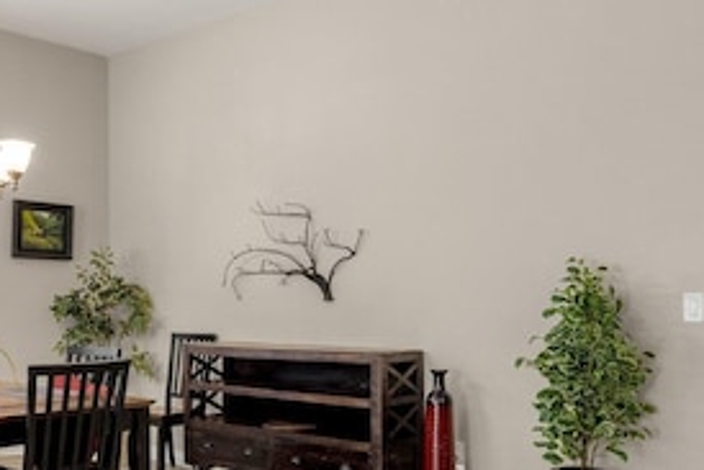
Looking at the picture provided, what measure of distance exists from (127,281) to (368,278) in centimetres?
214

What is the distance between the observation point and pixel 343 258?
510 centimetres

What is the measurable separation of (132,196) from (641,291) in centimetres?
367

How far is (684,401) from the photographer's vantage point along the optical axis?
389cm

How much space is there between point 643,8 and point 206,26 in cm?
288

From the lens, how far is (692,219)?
12.8 ft

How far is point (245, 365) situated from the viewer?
531 centimetres

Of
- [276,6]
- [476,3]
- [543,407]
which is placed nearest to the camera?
[543,407]

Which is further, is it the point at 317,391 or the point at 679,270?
the point at 317,391

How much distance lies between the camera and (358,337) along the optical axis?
16.4 ft

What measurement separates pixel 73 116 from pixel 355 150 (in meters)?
2.35

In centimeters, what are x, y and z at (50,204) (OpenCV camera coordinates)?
(-212, -22, 596)

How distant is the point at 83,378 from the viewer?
9.81 feet

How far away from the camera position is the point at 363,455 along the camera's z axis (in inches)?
174

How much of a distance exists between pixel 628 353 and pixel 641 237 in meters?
0.55

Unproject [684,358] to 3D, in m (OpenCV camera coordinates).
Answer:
(1.38, 0.53, 3.90)

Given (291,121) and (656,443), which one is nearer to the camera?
(656,443)

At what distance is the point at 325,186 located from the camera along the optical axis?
520cm

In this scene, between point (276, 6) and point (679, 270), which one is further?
point (276, 6)

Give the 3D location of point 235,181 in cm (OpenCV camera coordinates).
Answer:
(-77, -34, 567)

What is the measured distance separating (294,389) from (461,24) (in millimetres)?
2218

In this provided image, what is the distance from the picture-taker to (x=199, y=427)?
5.20 m

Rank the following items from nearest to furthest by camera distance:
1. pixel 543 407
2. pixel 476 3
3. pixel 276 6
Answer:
1. pixel 543 407
2. pixel 476 3
3. pixel 276 6
